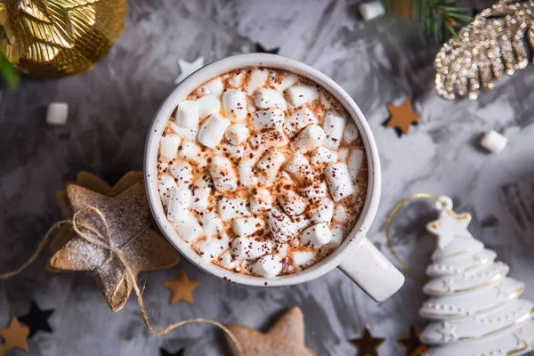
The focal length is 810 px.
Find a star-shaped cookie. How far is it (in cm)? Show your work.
Position in the image: (121, 233)
Opposite edges: (103, 187), (121, 308)
Size in pixels = sqrt((121 - 103)**2 + (308 - 187)**2) = 122 px
Physical size ~ 5.7 cm
Distance = focal length * physical size / size in pixels = 810 * 5.7 / 122 = 37.8 cm
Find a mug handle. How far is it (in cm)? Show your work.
Position in the image: (372, 271)
Opposite edges: (352, 252), (394, 293)
Size in pixels = sqrt((394 - 352)**2 + (293 - 252)**2) = 59 px
Physical size ~ 2.6 cm
Distance = focal length * physical size / size in pixels = 810 * 2.6 / 59 = 35.7 cm
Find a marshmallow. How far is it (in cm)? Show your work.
Position in the image: (250, 248)
Opposite edges: (230, 250), (271, 246)
Size in pixels = sqrt((271 - 230)**2 + (250 - 246)**2) = 41 px
Physical size ~ 1.8 cm
Distance = focal length * physical size / size in pixels = 810 * 1.8 / 41 = 35.6 cm
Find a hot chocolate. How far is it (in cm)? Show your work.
Position in the image: (262, 172)
Opposite edges: (175, 111), (348, 232)
Size in pixels = sqrt((348 - 175)**2 + (232 - 111)**2) = 211 px
Physical size ~ 9.3 cm
Distance = focal length * physical size / size in pixels = 810 * 9.3 / 211 = 35.7 cm
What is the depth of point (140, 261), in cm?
37.7
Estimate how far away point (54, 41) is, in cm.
36.1
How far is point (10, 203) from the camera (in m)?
0.41
